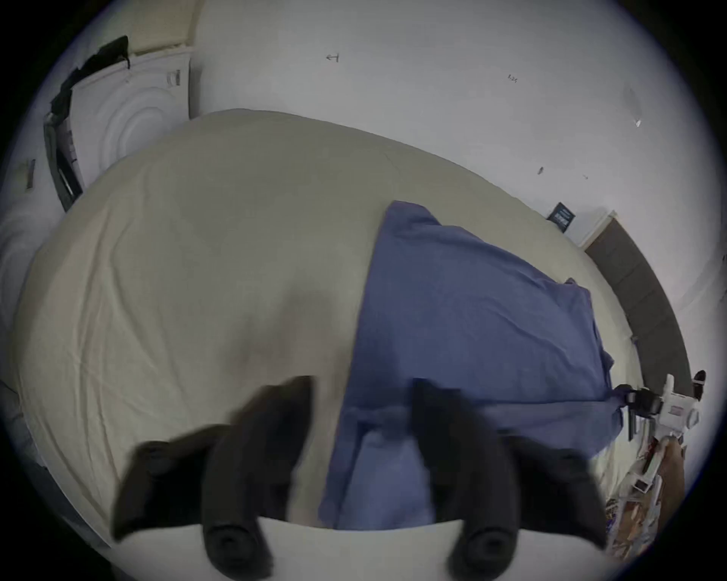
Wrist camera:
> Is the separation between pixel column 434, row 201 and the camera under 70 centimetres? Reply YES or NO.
YES.
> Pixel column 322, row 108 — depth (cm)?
Roughly 62.7 centimetres.
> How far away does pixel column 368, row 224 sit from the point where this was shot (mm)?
Roughly 274 millimetres.
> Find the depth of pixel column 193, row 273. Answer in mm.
Roughly 169 millimetres.
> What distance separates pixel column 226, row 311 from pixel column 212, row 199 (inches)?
Roughly 7.3 inches.
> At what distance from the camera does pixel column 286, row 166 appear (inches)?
Roughly 12.7 inches.
